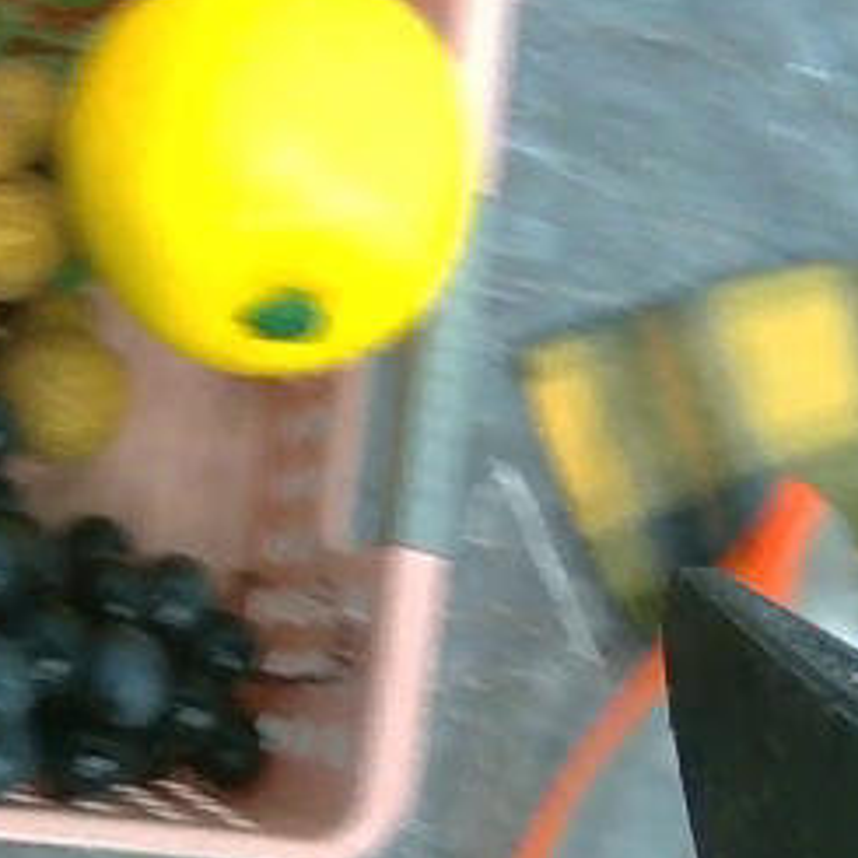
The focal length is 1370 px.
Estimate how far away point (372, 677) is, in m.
0.273
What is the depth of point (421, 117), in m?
0.251
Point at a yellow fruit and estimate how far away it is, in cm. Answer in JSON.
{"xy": [271, 155], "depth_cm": 23.7}
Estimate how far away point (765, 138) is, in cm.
43.7
